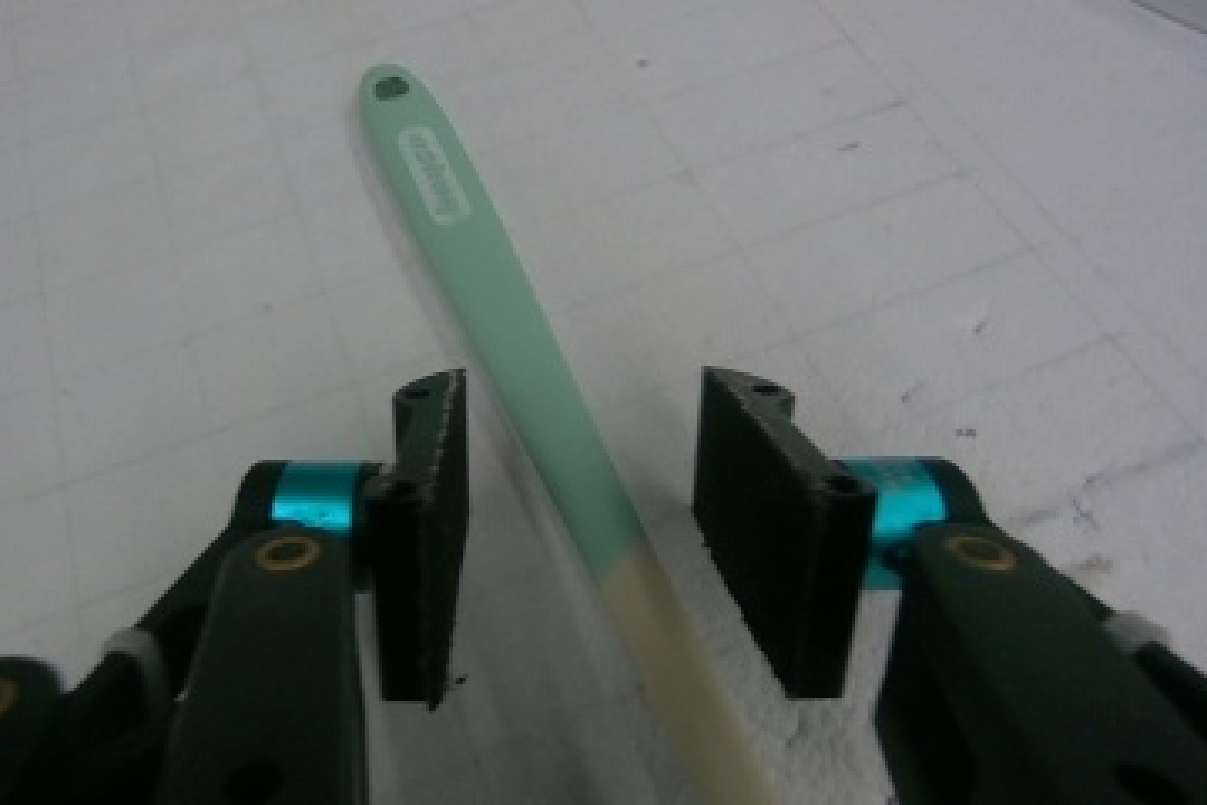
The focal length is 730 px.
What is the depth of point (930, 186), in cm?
13.4
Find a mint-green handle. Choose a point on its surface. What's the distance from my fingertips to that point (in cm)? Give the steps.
Where the fingertips would meet: at (566, 444), depth ≈ 11.2 cm
Mint-green handle: at (454, 219), depth ≈ 12.8 cm
Ahead = object depth - fingertip depth = 12.8 - 11.2 = 1.6 cm
Right of the fingertips ≈ -1.8 cm
Down from the fingertips ≈ -3.9 cm
Straight-line distance = √(ahead² + right² + down²) = √(1.6² + (-1.8)² + (-3.9)²) = 4.6 cm
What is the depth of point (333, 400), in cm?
11.8
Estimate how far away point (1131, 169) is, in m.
0.134
